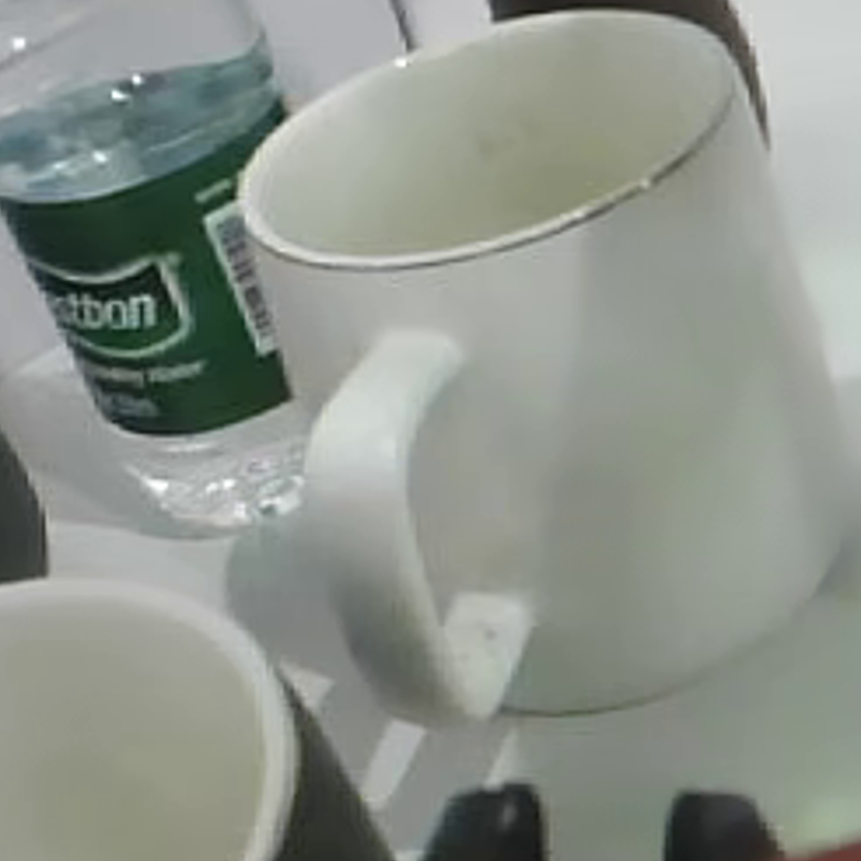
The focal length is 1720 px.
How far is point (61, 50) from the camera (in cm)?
30.4
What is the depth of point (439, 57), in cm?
30.5
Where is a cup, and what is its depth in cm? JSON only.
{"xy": [547, 337], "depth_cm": 24.2}
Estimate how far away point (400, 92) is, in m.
0.303
